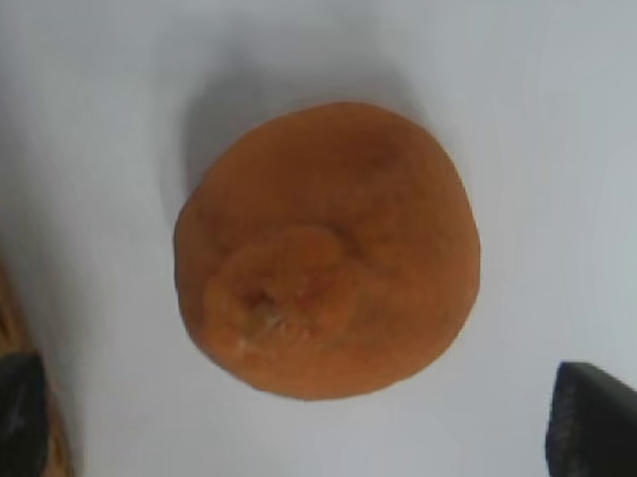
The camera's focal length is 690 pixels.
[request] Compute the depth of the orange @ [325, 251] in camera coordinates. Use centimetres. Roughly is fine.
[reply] around 15 centimetres
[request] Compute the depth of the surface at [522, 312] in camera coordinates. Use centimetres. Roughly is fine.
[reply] around 21 centimetres
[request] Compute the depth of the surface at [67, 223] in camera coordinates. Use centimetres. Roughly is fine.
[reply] around 23 centimetres
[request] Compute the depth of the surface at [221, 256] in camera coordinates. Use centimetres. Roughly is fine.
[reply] around 17 centimetres
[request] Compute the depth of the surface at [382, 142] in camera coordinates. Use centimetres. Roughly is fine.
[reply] around 18 centimetres
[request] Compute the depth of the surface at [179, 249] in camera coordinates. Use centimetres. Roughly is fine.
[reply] around 19 centimetres
